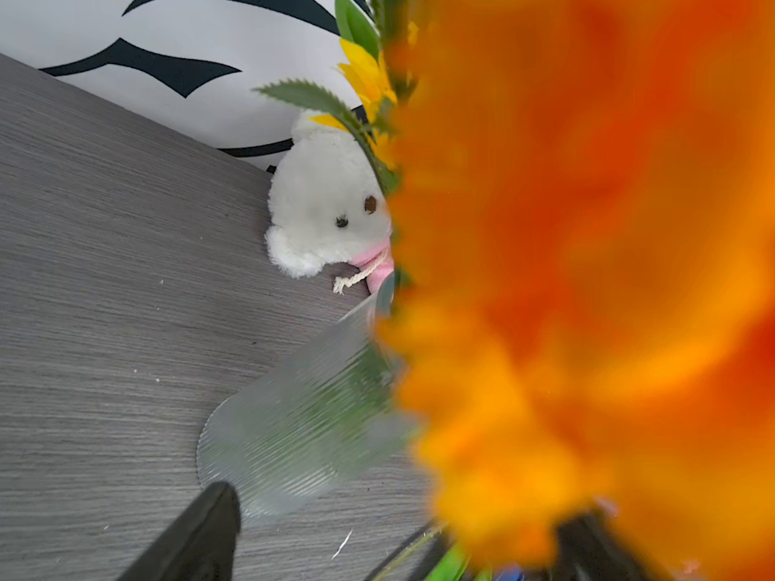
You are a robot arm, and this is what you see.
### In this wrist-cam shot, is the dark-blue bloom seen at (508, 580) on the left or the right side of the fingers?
Right.

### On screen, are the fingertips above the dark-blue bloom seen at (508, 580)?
Yes.

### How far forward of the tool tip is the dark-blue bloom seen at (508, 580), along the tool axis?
142 millimetres.

